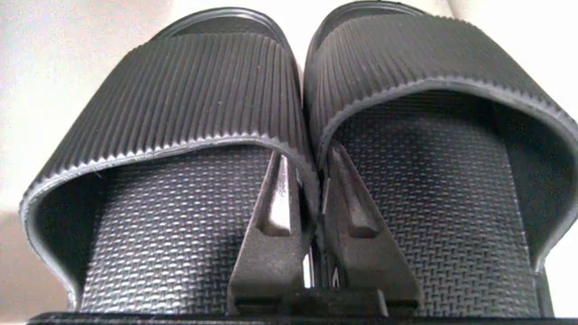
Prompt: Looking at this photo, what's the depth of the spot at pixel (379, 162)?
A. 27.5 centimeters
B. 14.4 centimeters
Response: B

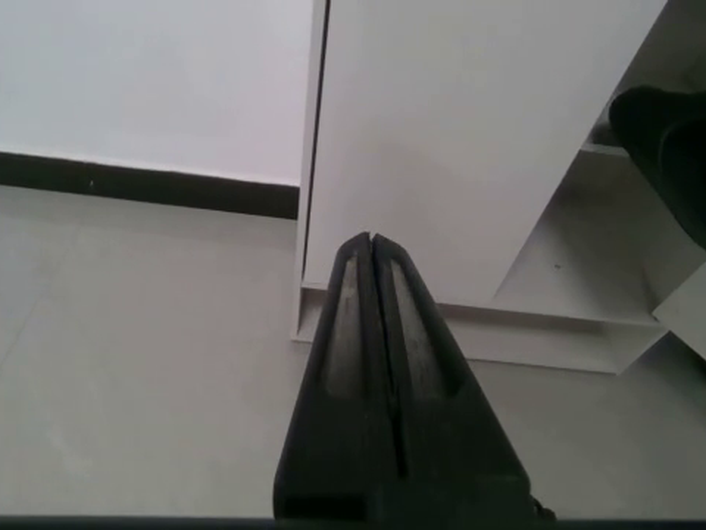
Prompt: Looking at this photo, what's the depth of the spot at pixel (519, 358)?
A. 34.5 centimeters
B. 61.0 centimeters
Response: B

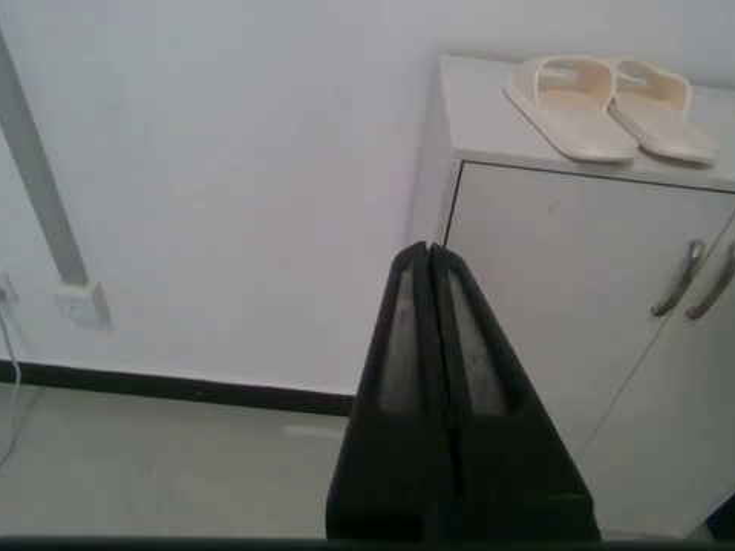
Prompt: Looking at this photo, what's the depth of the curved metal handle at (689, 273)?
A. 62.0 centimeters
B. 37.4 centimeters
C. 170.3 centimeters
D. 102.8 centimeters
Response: B

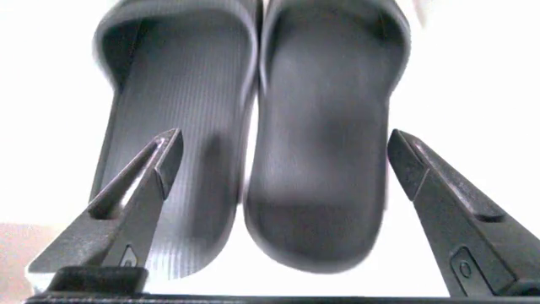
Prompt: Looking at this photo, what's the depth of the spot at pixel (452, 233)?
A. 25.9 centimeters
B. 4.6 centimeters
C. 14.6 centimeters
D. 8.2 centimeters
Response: D

